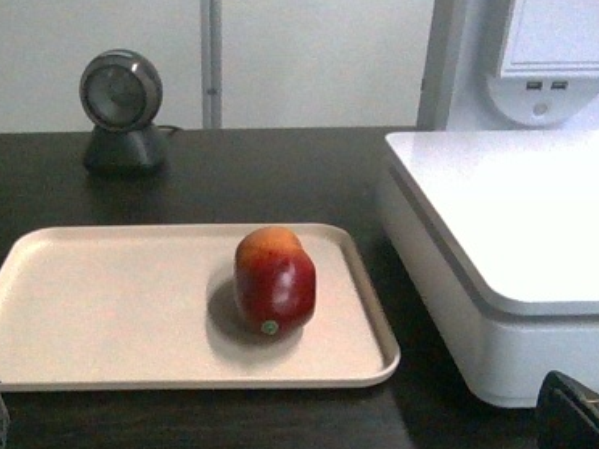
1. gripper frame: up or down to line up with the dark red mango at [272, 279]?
down
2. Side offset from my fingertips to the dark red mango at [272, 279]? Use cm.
3.7 centimeters to the right
